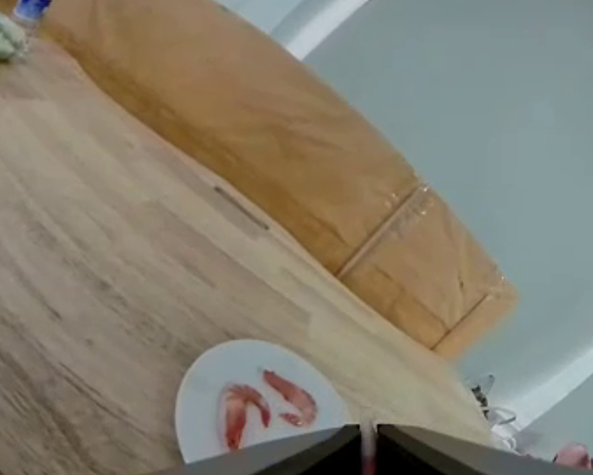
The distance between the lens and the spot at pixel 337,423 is 19.7 centimeters.
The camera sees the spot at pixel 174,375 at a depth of 17.0 centimeters.
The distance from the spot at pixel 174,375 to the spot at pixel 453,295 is 59.3 centimeters.
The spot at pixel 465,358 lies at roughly 84.4 centimeters from the camera.
